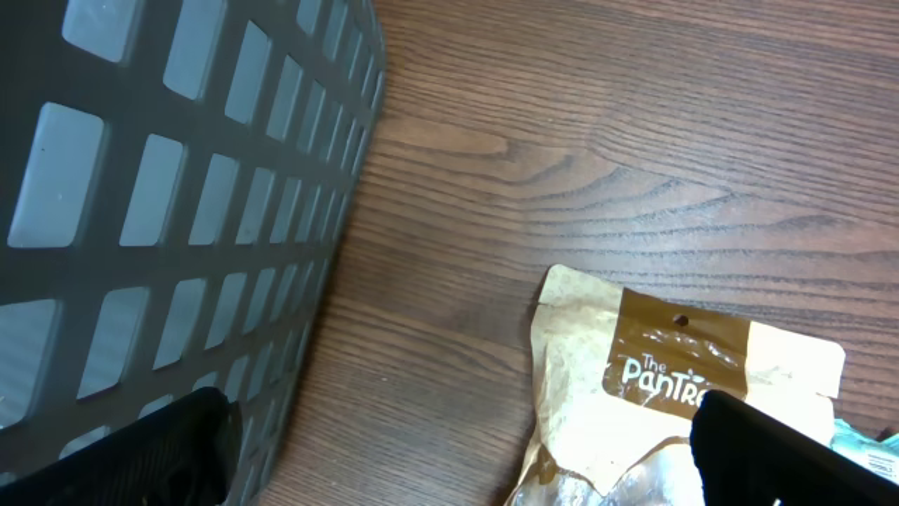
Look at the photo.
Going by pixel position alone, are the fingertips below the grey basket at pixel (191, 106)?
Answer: Yes
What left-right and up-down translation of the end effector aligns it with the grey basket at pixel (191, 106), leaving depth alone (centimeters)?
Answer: Left 6.4 cm, up 5.6 cm
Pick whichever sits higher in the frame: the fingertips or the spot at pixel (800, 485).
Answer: The fingertips
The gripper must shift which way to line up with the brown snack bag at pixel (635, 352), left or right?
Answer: Right
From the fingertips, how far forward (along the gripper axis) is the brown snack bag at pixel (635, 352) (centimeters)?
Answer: 12.4 cm
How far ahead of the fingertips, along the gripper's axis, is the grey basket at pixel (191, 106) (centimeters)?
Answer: 4.7 cm
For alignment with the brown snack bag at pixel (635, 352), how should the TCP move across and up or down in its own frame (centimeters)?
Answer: Right 9.8 cm, down 8.1 cm
